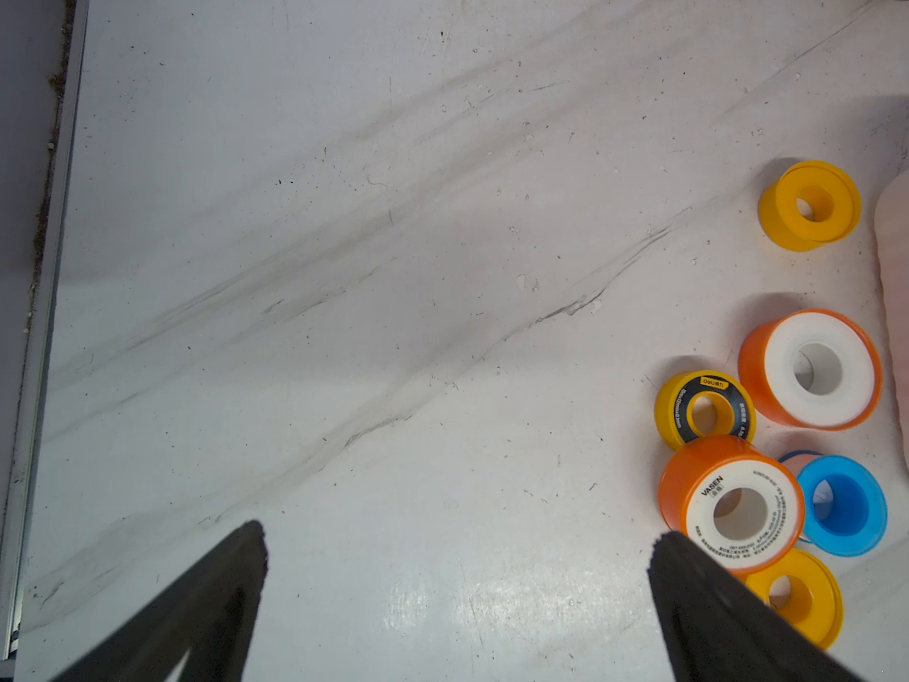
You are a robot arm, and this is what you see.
Determine if the end effector, advanced 6 cm along its pointing direction, would still be short of the blue spool at column 849, row 531. Yes or no?
Yes

How far apart sideways are the gripper tips and the blue spool at column 849, row 531, and in what direction, in cm?
right 22.8

